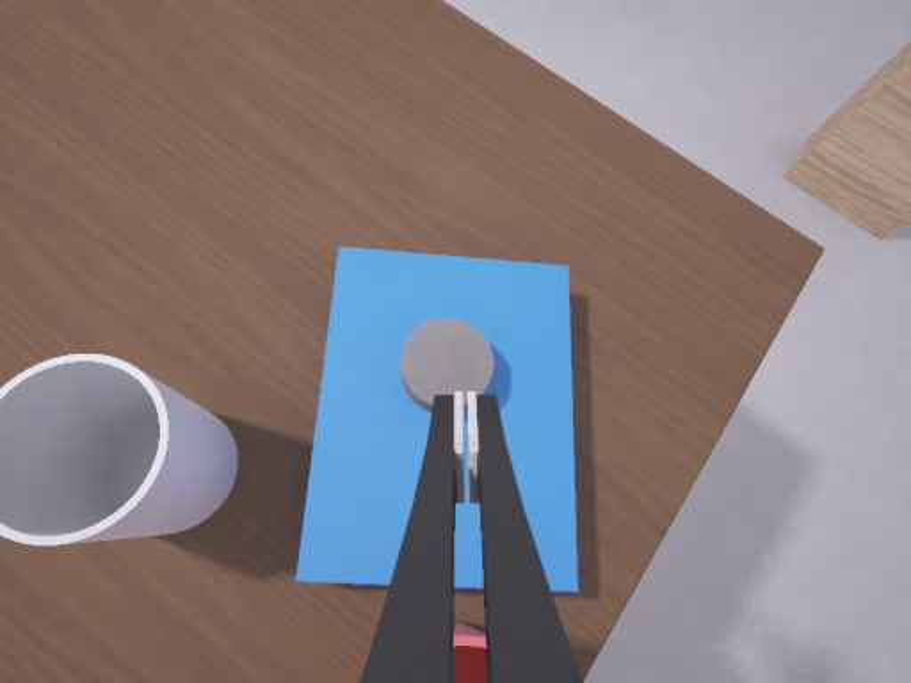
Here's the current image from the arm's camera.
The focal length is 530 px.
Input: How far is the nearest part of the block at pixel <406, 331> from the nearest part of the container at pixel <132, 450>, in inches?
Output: 1.8in
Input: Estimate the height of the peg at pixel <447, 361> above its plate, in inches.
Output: 0.8in
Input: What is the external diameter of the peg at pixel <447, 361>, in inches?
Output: 1.9in
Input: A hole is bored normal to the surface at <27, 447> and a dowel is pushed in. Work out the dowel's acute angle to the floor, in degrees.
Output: 1 degree
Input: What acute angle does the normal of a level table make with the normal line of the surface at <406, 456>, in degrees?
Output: 0 degrees
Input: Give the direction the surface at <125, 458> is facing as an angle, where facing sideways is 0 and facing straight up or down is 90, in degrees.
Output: 90 degrees
